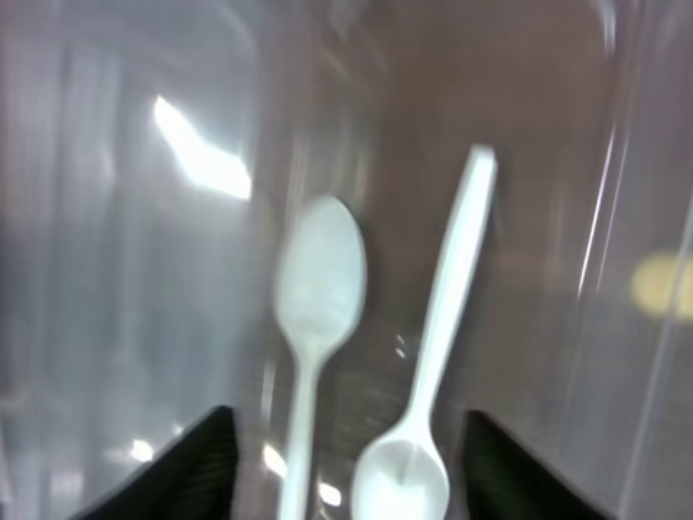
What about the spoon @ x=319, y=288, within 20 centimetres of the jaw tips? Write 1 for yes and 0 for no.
1
